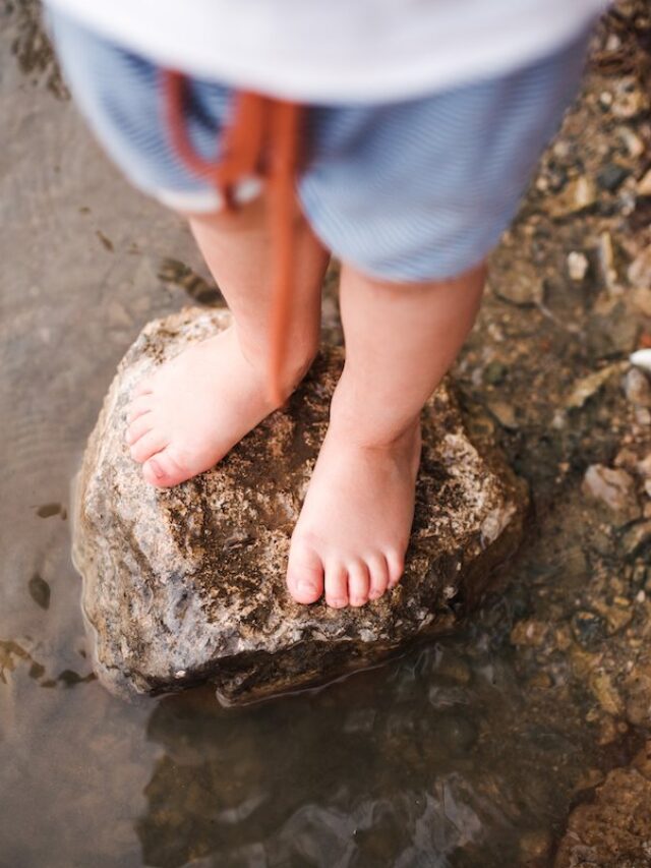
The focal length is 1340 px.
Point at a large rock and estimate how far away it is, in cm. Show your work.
Pixel: (239, 537)
Endpoints: (77, 562), (520, 522)
Size in the image = √((520 − 77)² + (562 − 522)²) = 445 px
Physical size ≈ 34.4 cm
Depth = focal length × physical size / size in the image = 1340 × 34.4 / 445 = 103.6 cm
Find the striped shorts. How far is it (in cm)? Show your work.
Pixel: (351, 150)
Endpoints: (86, 117), (530, 174)
Size in the image = √((530 − 86)² + (174 − 117)²) = 448 px
Physical size ≈ 23.5 cm
Depth = focal length × physical size / size in the image = 1340 × 23.5 / 448 = 70.3 cm
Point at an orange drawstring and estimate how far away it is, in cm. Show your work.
Pixel: (238, 162)
Endpoints: (180, 73), (281, 403)
Size in the image = √((281 − 180)² + (403 − 73)²) = 345 px
Physical size ≈ 17.0 cm
Depth = focal length × physical size / size in the image = 1340 × 17.0 / 345 = 66.0 cm
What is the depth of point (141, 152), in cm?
72.6
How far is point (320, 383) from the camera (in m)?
1.081
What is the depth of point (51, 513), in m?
1.117
